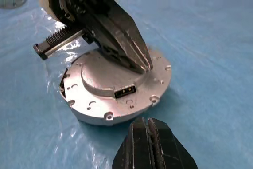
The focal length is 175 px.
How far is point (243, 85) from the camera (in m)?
0.158
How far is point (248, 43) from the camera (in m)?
0.196
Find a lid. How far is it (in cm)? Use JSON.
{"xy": [115, 91], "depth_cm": 13.4}
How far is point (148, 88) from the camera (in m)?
0.139
